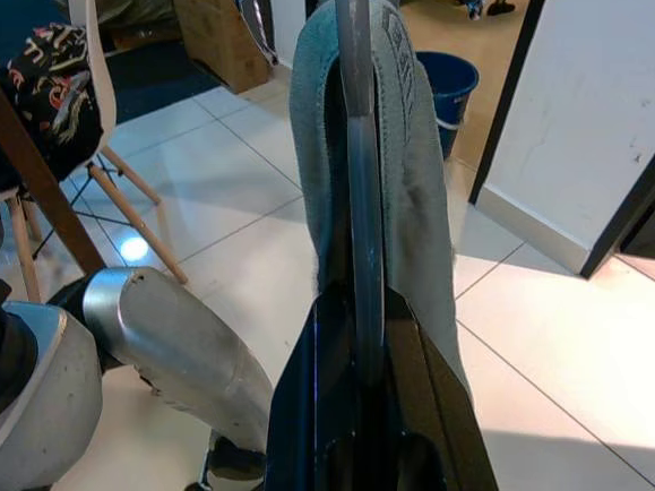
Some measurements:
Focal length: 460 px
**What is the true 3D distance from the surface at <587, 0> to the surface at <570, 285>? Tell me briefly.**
Just about 0.666 m.

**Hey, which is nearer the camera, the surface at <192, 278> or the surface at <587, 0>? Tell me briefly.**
The surface at <587, 0>, I think.

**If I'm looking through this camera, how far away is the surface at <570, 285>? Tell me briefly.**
1.176 m.

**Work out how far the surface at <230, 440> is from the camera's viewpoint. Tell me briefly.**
Approximately 0.545 m.

